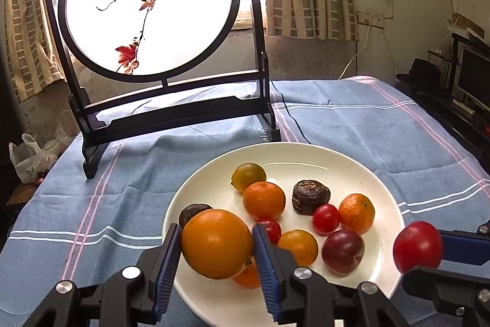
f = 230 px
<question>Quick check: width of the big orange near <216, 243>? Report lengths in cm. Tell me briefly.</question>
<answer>From the image, the width of the big orange near <216, 243> is estimated at 3.5 centimeters.</answer>
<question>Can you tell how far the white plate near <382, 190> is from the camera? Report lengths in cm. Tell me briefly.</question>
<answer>The z-distance from the camera to the white plate near <382, 190> is 21.2 centimeters.</answer>
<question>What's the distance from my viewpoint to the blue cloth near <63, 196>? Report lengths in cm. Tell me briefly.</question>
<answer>The depth of the blue cloth near <63, 196> is 32.7 centimeters.</answer>
